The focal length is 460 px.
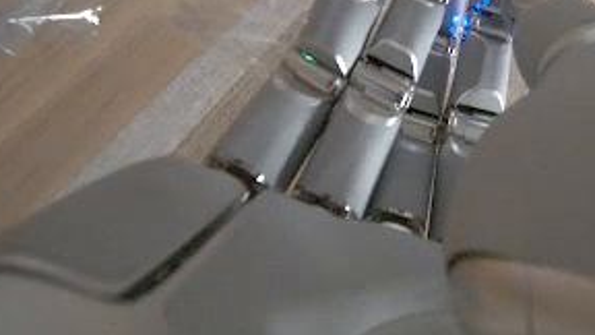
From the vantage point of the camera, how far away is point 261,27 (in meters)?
0.513

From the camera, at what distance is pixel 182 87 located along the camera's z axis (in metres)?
0.528

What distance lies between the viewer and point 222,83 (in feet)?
1.718

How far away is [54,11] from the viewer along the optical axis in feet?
0.937

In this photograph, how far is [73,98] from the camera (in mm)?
394

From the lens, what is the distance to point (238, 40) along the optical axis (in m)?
0.517

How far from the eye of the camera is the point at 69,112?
40.8cm

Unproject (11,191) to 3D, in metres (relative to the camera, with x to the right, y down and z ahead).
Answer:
(-0.215, 0.013, 0.459)

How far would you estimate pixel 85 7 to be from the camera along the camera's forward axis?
0.991 feet

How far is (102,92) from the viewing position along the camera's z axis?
1.377 ft
